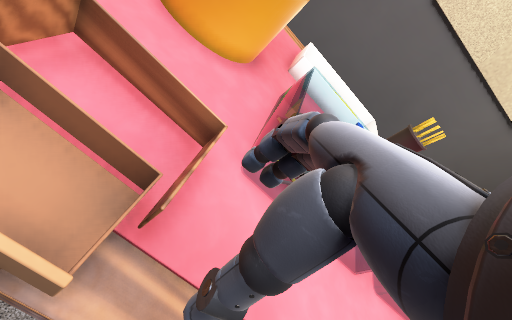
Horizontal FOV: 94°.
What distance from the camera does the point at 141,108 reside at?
13.36 inches

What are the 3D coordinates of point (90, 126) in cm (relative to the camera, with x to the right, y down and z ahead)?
(-15.6, -3.2, 22.5)

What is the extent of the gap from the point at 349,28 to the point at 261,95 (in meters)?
1.25

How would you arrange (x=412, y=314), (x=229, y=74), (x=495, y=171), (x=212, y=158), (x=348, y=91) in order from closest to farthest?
(x=412, y=314) → (x=212, y=158) → (x=229, y=74) → (x=348, y=91) → (x=495, y=171)

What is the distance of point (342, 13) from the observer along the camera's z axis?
1.45 metres

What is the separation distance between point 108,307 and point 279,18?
560 millimetres

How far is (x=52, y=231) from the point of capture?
211 mm

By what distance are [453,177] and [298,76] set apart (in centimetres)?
79.0

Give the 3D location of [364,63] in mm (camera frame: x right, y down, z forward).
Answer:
(717, -637, 1576)

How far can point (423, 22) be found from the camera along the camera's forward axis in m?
1.37

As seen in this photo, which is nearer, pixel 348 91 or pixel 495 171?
pixel 348 91

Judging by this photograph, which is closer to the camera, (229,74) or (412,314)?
(412,314)

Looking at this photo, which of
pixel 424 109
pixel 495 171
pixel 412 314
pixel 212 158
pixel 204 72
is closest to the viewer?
pixel 412 314

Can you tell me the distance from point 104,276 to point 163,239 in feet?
0.21

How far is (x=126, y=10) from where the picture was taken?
0.41 m

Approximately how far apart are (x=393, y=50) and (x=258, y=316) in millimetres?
1703

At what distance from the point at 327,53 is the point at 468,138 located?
1.15 metres

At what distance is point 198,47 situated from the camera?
0.51m

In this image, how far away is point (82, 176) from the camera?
24.7 cm

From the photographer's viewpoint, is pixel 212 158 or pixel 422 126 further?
pixel 422 126

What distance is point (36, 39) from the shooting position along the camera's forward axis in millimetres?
261

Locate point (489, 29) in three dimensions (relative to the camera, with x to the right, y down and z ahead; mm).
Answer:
(1254, -701, 1281)

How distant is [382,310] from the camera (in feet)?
1.65
